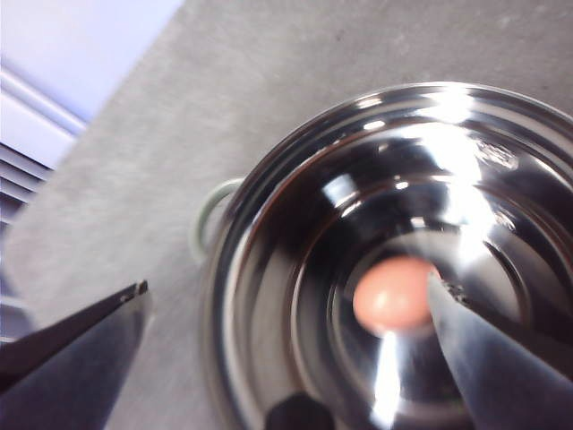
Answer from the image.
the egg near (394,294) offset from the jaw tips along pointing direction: 10 cm
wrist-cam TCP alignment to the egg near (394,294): right 6 cm, down 6 cm
